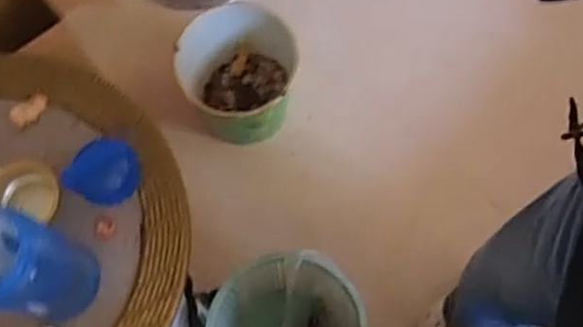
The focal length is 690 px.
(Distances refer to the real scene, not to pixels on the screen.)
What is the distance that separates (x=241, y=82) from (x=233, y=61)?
0.05m

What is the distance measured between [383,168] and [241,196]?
1.108ft

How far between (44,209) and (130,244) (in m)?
0.13

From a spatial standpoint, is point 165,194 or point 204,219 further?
point 204,219

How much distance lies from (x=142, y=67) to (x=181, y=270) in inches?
37.53

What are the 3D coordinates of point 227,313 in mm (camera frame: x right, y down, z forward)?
(-114, 266, 1213)

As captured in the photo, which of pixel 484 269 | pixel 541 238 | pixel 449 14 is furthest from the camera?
pixel 449 14

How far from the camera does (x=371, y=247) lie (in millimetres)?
1567

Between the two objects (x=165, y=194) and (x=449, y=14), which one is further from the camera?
(x=449, y=14)

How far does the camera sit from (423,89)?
160.1 centimetres

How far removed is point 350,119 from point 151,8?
56.3 centimetres

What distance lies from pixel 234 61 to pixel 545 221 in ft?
3.13

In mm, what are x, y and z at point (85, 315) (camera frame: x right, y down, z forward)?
(-266, 197, 883)

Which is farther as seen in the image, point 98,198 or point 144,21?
point 144,21

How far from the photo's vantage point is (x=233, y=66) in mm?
1517

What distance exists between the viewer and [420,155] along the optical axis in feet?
5.28

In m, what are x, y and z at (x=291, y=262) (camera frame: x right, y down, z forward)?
(0.000, 0.174, 1.205)

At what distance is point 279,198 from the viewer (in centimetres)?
157.1

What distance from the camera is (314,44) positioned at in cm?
156.5

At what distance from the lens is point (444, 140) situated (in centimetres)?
160.8

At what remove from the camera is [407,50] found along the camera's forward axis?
62.41 inches

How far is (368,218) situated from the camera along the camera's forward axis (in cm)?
158.3

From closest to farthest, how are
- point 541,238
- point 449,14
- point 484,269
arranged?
1. point 541,238
2. point 484,269
3. point 449,14
